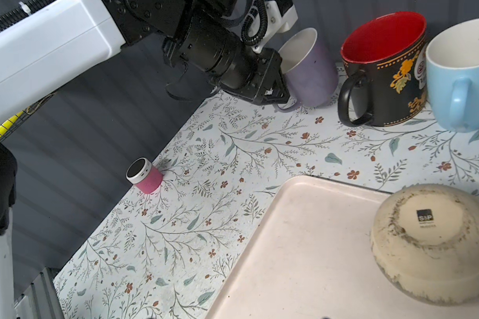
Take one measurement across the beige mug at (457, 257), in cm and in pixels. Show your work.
Physical size: about 8.6 cm
Opposite edges: (445, 304), (473, 196)
Size in the image = sqrt((473 - 445)^2 + (304 - 196)^2) = 112 px
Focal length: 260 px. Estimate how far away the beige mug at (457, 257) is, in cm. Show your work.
Distance from the camera = focal length * physical size / size in the image = 260 * 8.6 / 112 = 20.0 cm
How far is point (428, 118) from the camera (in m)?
0.38
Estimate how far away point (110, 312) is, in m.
0.46
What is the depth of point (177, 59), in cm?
30.0
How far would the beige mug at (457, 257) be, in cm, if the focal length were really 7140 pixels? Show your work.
Distance from the camera = focal length * physical size / size in the image = 7140 * 8.6 / 112 = 548.2 cm
